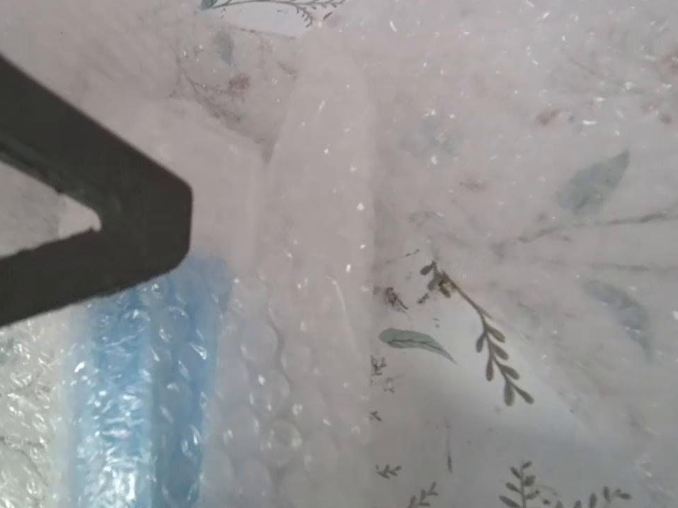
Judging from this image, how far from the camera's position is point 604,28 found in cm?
23.4

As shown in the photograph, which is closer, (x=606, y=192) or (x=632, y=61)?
(x=606, y=192)

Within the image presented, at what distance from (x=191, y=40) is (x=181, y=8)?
2.6cm

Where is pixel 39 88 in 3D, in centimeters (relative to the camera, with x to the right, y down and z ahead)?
(-4.5, -2.4, 6.3)

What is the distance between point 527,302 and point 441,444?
56 millimetres

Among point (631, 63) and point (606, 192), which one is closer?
point (606, 192)

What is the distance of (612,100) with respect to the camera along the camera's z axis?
22.0cm

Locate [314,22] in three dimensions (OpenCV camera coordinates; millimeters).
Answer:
(-16, -107, 247)

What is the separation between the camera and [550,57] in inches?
9.05

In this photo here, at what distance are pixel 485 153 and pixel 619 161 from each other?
4.4 cm

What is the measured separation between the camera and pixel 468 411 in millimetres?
171

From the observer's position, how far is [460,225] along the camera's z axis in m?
0.199

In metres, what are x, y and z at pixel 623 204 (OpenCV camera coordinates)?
(0.094, -0.015, 0.201)

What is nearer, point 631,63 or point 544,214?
point 544,214

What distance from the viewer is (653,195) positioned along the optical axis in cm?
20.2

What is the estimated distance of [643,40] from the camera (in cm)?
23.1

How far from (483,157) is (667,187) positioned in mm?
58

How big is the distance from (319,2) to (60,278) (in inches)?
8.90

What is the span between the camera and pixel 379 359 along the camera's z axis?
0.583ft

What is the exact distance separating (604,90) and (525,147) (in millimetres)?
37

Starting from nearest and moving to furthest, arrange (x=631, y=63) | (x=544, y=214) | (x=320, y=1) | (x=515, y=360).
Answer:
(x=515, y=360)
(x=544, y=214)
(x=631, y=63)
(x=320, y=1)

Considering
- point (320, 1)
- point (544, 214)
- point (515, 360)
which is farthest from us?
point (320, 1)

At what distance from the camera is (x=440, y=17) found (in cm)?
24.2
